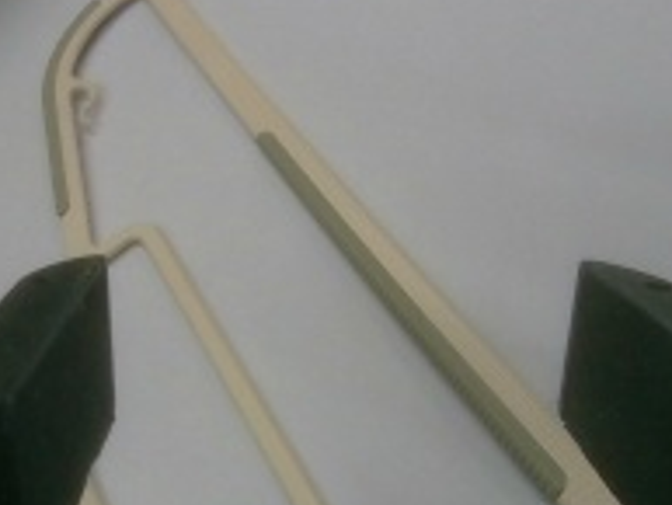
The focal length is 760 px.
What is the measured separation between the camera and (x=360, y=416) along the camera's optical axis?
0.640 ft

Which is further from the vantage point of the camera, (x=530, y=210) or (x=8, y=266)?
(x=8, y=266)

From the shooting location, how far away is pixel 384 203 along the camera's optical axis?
22.9cm

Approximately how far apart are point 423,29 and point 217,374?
137 mm

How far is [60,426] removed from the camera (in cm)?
7.8

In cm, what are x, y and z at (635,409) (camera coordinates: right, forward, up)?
(3.3, 8.8, -1.8)

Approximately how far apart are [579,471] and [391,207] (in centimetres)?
9.2

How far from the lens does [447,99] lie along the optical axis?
0.24 metres

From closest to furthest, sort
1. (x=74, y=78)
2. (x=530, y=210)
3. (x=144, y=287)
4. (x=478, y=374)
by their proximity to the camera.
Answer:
(x=478, y=374) < (x=530, y=210) < (x=144, y=287) < (x=74, y=78)

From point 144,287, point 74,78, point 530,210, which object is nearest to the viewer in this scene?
point 530,210

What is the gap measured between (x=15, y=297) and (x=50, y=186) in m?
0.21

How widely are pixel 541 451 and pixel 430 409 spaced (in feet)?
0.09

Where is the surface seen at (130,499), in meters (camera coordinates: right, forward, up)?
(-0.057, 0.203, -0.068)

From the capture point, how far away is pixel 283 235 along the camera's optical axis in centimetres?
23.5

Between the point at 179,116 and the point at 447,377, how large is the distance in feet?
0.49

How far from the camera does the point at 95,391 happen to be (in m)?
0.09

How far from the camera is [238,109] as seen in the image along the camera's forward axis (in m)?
0.27

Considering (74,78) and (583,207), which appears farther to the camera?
(74,78)

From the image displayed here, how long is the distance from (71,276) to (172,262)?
0.15m

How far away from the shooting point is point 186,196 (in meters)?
0.26

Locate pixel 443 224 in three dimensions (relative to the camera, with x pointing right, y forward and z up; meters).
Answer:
(0.030, 0.218, 0.008)

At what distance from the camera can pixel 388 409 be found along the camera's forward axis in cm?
19.4
